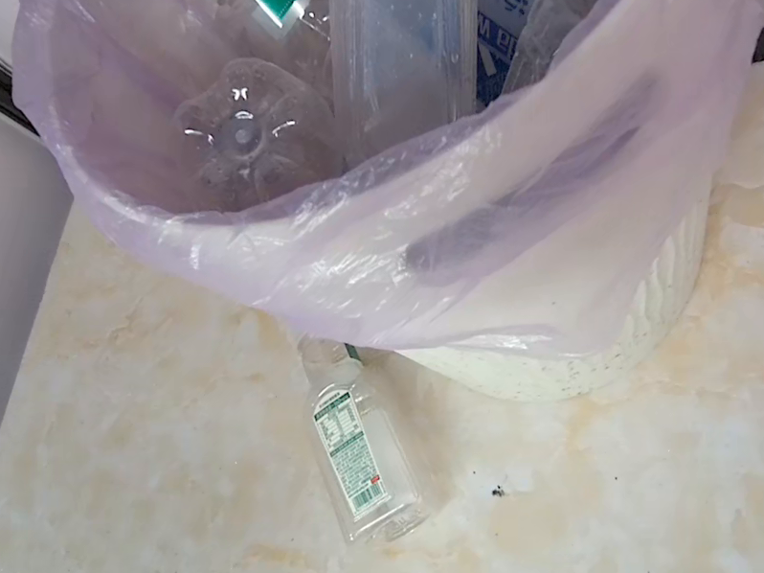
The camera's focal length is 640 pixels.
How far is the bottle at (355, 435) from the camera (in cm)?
42.1
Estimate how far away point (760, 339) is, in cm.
38.4
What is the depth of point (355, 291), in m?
0.18
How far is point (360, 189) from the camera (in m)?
0.16
